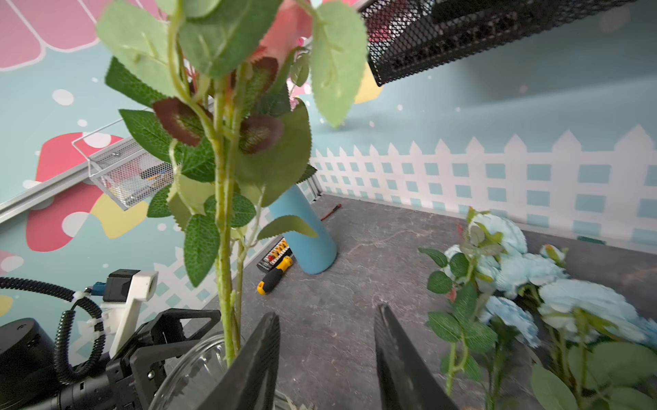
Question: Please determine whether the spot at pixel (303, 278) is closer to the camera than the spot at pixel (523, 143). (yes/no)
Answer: No.

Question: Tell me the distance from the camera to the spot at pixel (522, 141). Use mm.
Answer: I'd estimate 386 mm.

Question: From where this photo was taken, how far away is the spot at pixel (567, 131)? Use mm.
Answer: That's 341 mm.

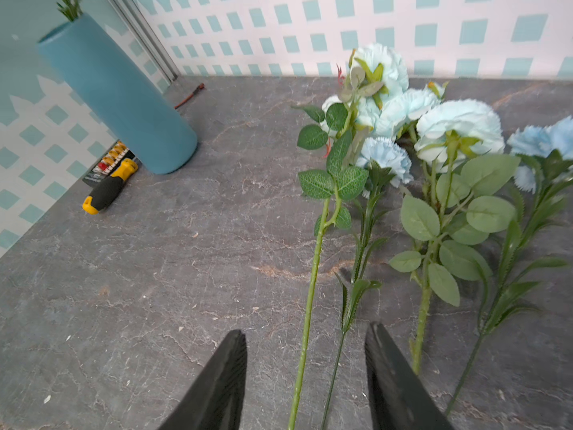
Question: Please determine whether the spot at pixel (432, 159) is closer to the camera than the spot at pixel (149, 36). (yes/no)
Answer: Yes.

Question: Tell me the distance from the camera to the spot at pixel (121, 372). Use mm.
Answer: I'd estimate 309 mm.

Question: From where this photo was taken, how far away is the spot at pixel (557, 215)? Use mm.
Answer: That's 232 mm.

